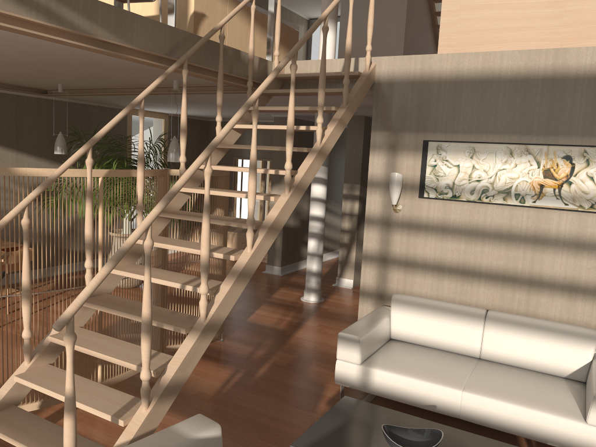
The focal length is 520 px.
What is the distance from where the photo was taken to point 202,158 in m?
2.66

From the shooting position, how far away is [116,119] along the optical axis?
3.31m

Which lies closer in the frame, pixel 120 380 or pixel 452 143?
pixel 120 380

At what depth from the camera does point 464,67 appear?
13.6ft

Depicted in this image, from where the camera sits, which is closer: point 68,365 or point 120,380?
point 68,365

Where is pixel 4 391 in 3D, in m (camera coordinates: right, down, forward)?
(-1.62, 0.93, 2.85)

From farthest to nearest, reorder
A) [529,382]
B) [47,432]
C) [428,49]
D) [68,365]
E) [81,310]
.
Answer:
[428,49]
[529,382]
[81,310]
[47,432]
[68,365]

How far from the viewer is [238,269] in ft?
10.1

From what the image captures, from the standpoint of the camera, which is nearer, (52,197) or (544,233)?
(544,233)

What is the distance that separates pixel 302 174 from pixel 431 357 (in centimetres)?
163

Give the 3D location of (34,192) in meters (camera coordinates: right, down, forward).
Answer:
(-1.47, -0.17, 2.88)

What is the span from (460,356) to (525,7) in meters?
2.77

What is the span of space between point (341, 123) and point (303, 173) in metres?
0.68

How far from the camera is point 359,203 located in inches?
283

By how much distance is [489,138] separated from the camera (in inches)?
162

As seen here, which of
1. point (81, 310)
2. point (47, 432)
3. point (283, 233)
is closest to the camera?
point (47, 432)

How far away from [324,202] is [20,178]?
152 inches

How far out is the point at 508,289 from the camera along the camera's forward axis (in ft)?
13.6

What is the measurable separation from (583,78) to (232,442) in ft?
11.5

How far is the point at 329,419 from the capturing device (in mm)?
2981

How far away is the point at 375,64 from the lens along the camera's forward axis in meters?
4.51

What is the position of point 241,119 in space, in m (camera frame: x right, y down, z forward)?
(-0.49, -0.89, 4.44)

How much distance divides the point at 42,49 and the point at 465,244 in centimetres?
361
